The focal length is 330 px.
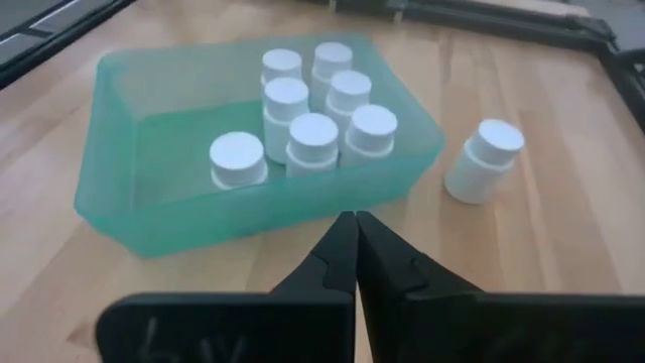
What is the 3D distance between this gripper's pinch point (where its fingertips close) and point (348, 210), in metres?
0.17

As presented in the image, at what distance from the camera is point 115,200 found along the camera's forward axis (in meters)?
0.24

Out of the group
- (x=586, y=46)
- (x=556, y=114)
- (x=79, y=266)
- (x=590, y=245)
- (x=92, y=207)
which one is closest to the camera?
(x=92, y=207)

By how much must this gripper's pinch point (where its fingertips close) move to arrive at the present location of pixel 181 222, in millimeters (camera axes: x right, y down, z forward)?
(-102, 8, 106)

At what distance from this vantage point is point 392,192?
0.912ft

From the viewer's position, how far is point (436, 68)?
0.45m

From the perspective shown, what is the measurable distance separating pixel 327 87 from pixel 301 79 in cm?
2.6

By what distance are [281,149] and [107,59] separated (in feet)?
0.56

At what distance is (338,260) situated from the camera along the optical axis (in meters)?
0.07

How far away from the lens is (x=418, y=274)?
6.8cm

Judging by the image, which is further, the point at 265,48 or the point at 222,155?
the point at 265,48

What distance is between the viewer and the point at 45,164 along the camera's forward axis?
0.950 feet

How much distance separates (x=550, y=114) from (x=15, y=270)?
544mm

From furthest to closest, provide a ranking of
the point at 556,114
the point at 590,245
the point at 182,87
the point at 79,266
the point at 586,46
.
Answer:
the point at 586,46
the point at 556,114
the point at 182,87
the point at 590,245
the point at 79,266

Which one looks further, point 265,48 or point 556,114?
point 556,114

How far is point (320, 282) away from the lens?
0.06 meters

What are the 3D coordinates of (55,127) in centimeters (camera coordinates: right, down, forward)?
(-26.1, -5.4, 32.0)

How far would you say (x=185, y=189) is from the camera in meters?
0.28

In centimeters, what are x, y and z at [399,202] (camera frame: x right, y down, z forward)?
(7.0, 1.8, 29.4)

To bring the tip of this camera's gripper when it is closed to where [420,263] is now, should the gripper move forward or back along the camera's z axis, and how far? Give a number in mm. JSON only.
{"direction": "back", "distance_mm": 36}

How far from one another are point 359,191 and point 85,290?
20.6 cm

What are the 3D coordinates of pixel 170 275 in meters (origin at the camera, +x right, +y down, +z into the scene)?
(-0.108, 0.067, 0.235)

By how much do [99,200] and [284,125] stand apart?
141 mm

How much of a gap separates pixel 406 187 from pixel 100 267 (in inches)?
9.55

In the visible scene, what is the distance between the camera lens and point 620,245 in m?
0.28

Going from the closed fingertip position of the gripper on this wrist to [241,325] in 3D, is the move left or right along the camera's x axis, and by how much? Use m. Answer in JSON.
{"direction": "left", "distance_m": 0.019}

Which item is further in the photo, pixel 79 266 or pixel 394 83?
pixel 394 83
